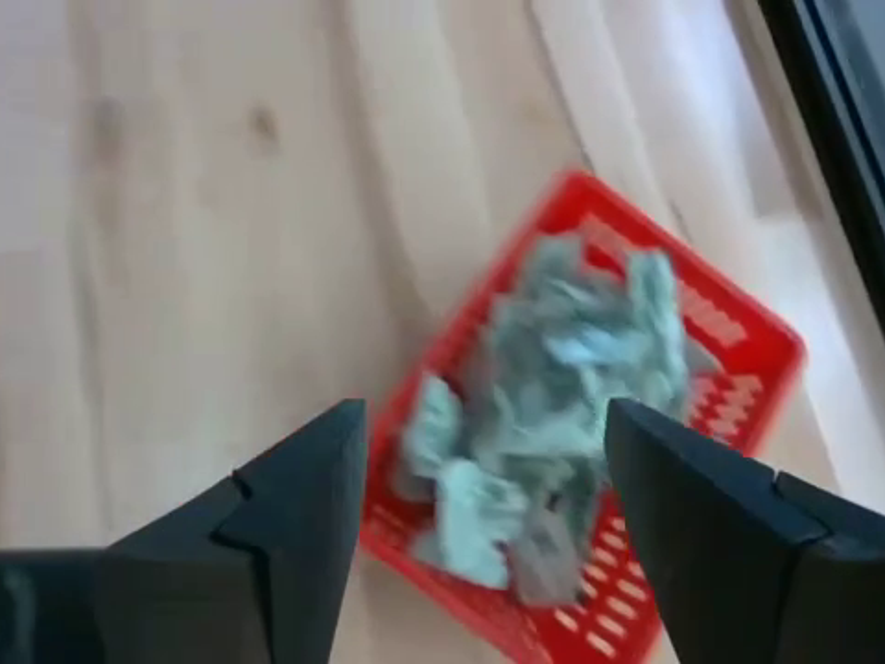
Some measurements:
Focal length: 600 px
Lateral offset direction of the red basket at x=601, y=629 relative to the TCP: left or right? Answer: Right
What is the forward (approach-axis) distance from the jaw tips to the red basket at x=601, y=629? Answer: 0.060 m
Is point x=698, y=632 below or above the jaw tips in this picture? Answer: Below
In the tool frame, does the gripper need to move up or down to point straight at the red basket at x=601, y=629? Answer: Down
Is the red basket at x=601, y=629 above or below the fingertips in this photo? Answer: Below
